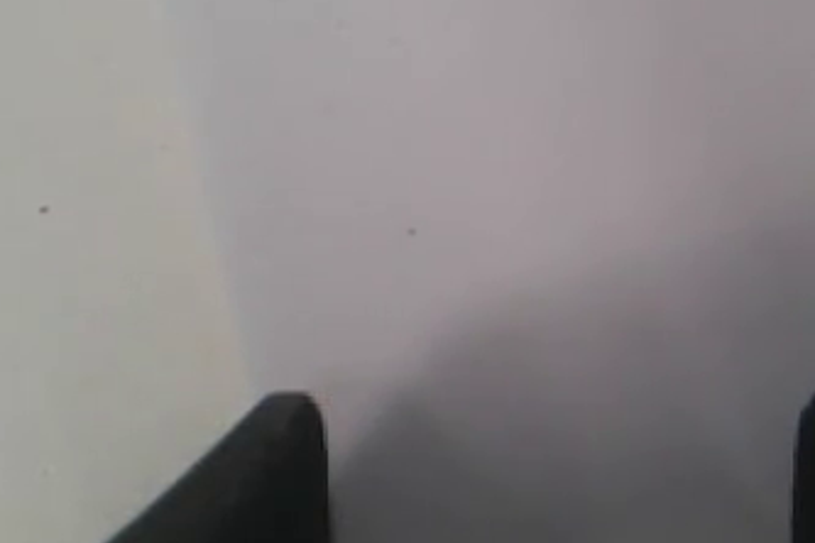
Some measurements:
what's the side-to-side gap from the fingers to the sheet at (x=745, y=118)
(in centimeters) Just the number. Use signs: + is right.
2.2
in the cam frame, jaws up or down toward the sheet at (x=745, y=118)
up
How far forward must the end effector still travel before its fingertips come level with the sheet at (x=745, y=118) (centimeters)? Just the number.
3.1
